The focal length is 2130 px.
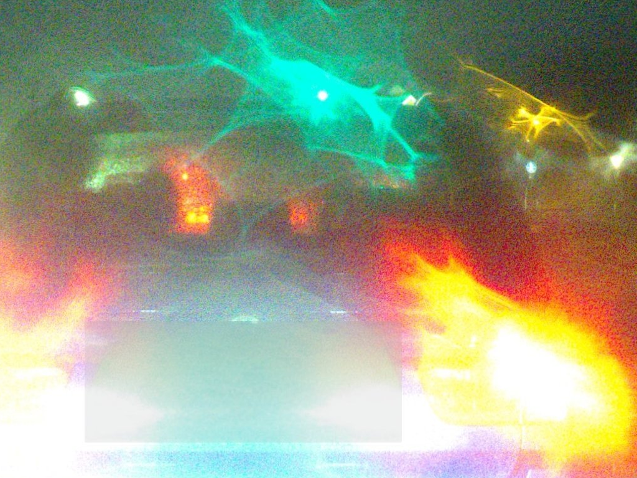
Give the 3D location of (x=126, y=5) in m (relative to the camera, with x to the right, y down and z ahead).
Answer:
(-0.48, -0.58, 5.29)

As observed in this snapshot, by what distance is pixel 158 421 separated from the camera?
526 centimetres

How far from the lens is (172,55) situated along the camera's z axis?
5.37 metres

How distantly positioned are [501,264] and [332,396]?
1.77 feet

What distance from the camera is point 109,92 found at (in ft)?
17.5

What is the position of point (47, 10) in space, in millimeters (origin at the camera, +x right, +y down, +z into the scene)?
(-679, -570, 5333)

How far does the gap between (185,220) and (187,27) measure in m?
0.49

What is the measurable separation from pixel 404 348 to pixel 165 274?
62cm

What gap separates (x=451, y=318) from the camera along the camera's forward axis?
17.4 ft

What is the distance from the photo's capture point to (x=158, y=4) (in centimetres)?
523

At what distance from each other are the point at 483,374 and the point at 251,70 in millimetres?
960

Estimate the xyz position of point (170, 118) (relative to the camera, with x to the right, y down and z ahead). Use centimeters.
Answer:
(-39, -31, 553)

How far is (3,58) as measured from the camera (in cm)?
546

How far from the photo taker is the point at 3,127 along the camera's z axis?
5.45 metres

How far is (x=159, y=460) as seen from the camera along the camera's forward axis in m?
5.30

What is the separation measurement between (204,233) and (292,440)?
56 centimetres

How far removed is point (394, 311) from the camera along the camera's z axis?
5.33 m

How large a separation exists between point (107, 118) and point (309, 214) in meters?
0.61
